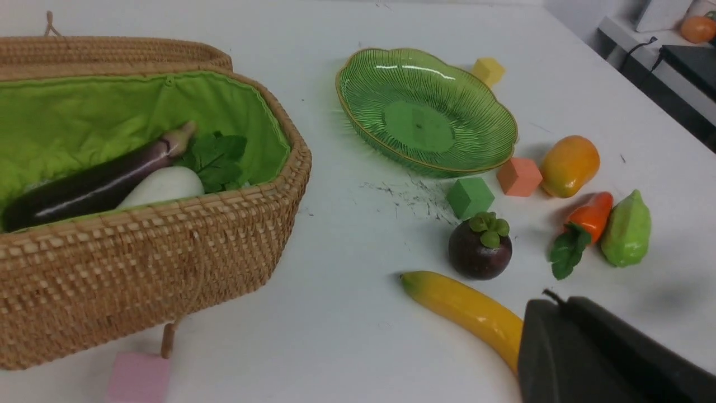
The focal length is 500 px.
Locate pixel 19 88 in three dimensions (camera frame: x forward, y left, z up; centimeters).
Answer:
(36.9, 24.9, 8.7)

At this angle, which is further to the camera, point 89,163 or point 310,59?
point 310,59

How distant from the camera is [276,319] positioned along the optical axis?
0.436 meters

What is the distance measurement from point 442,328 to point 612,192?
1.275ft

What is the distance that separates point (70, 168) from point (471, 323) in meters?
0.376

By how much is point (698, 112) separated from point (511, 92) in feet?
2.189

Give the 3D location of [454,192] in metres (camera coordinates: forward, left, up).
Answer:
(0.588, -0.109, 0.017)

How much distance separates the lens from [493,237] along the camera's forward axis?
49.2 cm

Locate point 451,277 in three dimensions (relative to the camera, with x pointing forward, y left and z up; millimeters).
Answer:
(523, -94, -73)

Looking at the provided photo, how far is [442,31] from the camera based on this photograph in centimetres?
90.5

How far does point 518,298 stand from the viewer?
532 mm

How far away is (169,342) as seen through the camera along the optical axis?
1.259 ft

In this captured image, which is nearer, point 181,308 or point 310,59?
point 181,308

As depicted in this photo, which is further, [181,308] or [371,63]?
[371,63]

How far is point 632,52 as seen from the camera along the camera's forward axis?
1.376m

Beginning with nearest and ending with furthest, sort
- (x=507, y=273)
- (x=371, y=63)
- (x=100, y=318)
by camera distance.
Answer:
(x=100, y=318) → (x=507, y=273) → (x=371, y=63)

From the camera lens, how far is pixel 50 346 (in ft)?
1.129

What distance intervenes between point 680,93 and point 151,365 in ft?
4.409

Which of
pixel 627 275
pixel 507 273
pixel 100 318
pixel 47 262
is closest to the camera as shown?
pixel 47 262

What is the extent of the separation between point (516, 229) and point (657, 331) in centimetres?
18.5

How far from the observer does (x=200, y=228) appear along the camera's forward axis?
33.3cm

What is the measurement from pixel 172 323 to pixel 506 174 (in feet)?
1.418

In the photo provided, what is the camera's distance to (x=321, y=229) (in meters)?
0.518
